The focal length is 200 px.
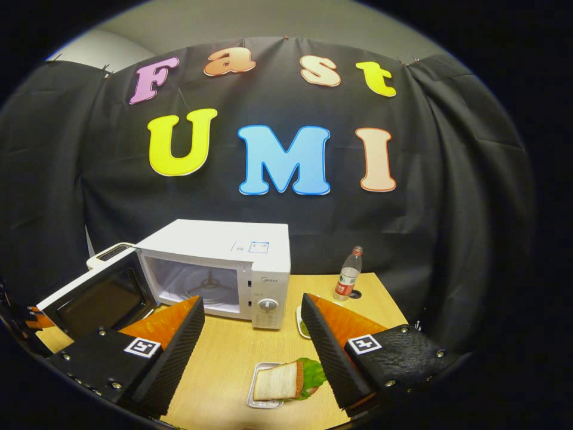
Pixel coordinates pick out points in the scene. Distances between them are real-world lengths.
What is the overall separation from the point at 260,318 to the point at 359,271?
34.2 centimetres

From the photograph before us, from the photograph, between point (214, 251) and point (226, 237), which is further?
point (226, 237)

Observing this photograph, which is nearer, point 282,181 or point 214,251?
point 214,251

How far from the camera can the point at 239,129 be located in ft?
2.118

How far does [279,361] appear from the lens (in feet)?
1.079

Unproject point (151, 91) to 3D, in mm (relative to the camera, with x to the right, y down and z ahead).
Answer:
(-579, -671, 536)

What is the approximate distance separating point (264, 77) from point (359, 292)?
1.016m

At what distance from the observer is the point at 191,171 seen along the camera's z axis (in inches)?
25.64

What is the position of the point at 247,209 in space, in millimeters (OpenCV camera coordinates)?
(-147, -25, 715)

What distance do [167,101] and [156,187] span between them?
0.449 meters

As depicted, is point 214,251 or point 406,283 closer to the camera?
point 214,251

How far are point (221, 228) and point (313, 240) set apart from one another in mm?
364

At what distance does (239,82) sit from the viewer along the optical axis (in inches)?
23.37

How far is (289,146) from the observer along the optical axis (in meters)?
0.679

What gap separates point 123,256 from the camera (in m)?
0.343

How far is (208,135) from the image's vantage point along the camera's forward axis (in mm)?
630

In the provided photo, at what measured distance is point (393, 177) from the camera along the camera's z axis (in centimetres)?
73.5

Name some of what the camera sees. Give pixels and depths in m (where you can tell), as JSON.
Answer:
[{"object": "water bottle", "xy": [348, 279]}, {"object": "door", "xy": [96, 295]}, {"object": "microwave", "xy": [231, 263], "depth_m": 0.397}]
